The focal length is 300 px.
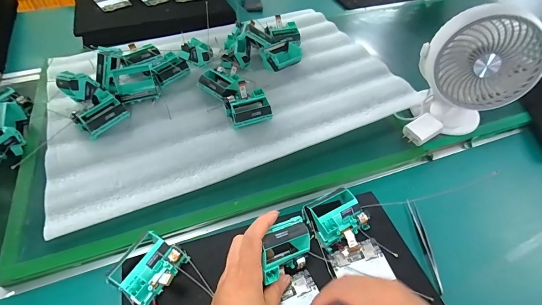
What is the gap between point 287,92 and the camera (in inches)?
22.18

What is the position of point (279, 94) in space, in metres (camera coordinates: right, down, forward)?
(0.016, -0.107, 0.558)

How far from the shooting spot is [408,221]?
42.5cm

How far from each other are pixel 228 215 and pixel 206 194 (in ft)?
0.16

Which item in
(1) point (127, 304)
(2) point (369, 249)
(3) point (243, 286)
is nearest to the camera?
(3) point (243, 286)

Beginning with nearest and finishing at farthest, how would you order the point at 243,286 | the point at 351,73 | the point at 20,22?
the point at 243,286 → the point at 351,73 → the point at 20,22

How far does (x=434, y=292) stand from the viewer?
14.05 inches

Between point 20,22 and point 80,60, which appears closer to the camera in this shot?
point 80,60

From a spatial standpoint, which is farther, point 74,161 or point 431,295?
point 74,161

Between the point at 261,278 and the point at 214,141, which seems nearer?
the point at 261,278

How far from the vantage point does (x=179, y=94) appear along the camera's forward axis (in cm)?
55.4

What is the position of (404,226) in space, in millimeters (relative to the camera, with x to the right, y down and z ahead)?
(186, 102, 423)

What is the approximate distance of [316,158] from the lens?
1.543 ft

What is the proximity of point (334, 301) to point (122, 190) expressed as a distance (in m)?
0.32

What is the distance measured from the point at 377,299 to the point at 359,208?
145 mm

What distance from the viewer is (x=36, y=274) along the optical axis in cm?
36.0

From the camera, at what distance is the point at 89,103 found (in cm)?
50.1

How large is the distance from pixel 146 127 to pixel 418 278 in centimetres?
45.3

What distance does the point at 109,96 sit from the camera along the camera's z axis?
1.620 ft

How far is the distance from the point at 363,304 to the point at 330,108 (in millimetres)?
355

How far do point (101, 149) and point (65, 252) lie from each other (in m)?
0.16

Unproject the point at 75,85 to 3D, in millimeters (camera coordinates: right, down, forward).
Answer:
(-311, -107, 485)

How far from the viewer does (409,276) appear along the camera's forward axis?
365 millimetres
